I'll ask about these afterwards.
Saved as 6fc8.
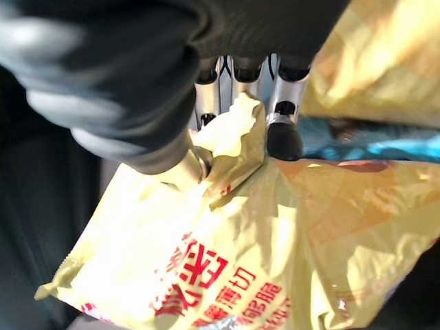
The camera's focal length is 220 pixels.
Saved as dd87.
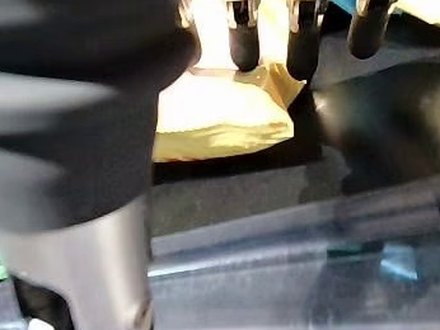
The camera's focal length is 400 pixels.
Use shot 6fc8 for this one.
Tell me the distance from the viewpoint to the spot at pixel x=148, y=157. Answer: About 2.7 in.
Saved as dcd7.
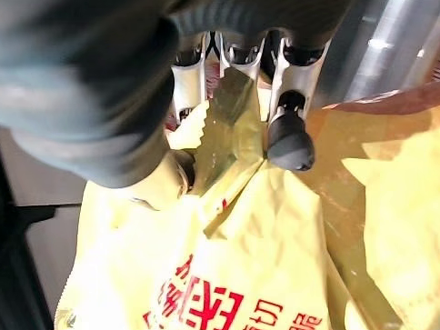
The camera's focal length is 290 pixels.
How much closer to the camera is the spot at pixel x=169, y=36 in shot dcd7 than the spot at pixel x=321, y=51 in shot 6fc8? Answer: 4.7 in.
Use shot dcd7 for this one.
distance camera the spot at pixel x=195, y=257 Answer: About 4.4 in.
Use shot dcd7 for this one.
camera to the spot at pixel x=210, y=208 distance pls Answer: About 4.6 in.
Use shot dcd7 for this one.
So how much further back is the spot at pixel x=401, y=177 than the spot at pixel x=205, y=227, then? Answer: About 2.5 in.
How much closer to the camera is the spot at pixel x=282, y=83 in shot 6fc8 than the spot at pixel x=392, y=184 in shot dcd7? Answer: 2.2 in.
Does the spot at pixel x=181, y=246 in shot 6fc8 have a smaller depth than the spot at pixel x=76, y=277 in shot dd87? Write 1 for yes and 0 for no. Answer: 0
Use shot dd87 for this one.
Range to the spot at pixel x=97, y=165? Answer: About 2.5 in.
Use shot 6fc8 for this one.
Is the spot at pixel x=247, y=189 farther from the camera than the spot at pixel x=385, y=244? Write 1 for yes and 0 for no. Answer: 0
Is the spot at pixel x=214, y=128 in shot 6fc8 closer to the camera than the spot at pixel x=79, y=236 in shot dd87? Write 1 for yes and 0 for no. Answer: 0
